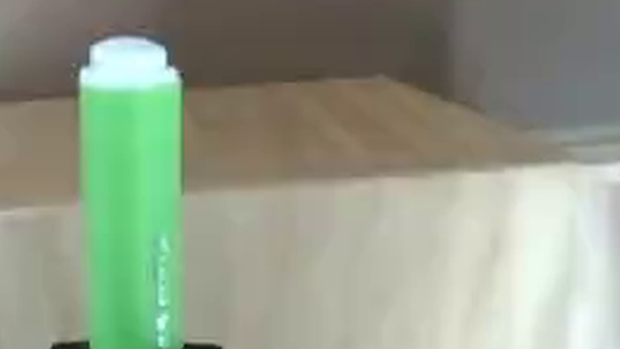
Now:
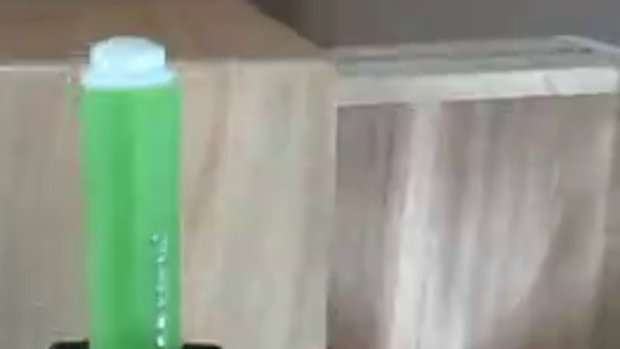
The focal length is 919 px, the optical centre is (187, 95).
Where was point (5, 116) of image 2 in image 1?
[336, 221]
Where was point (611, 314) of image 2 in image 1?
out of view
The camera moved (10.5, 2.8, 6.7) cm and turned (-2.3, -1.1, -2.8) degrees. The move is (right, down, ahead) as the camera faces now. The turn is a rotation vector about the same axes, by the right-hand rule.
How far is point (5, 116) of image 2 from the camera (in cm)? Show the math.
In image 1: (336, 221)
Lens distortion: small
Corrected for the turn = (336, 221) rotated by (2.3, 1.1, 2.8) degrees = (348, 191)
Shift in x = 348 - 5 = 343 px
Pixels from centre = 348 - 187 = 161 px
Depth = (focal length * move right - pixels from centre * move ahead) / shift = (919 * 10.5 - 161 * 6.7) / 343 = (9649.5 - 1078.7) / 343 = 8570.8 / 343 = 25.0 cm
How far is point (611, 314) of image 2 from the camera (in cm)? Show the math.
In image 1: out of view, so can't triangulate
Estimated depth ≈ 32.7 cm
